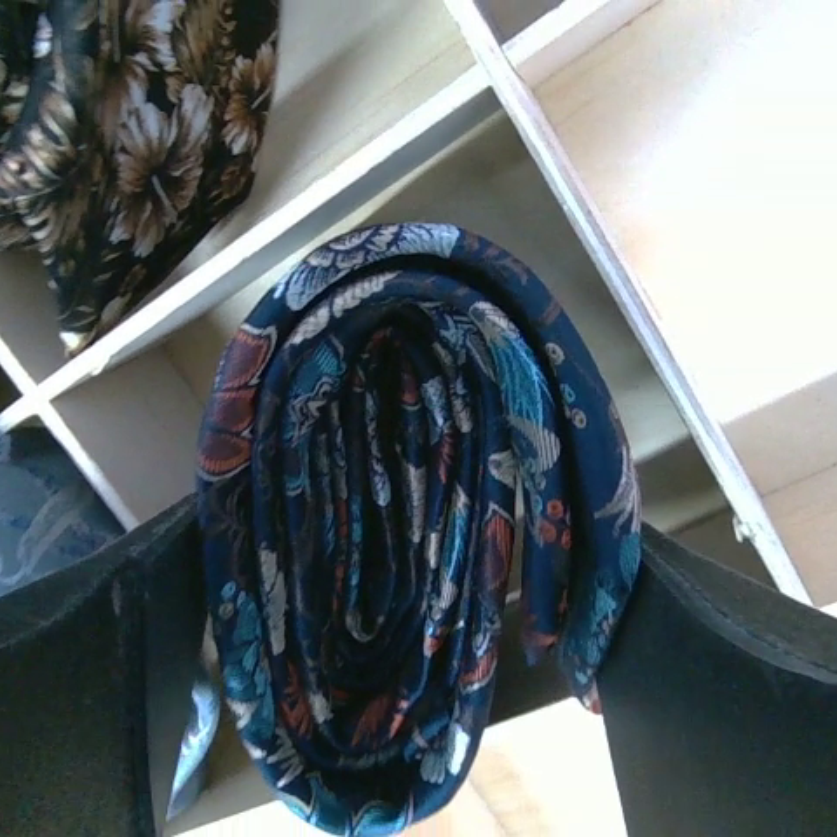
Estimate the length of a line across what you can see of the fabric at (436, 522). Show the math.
Real size ≈ 6.4 cm
Edges: (205, 550), (637, 499)
Size in pixels = √((637 − 205)² + (550 − 499)²) = 435 px
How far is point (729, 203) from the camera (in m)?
0.155
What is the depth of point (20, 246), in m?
0.141
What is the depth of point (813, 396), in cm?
16.4
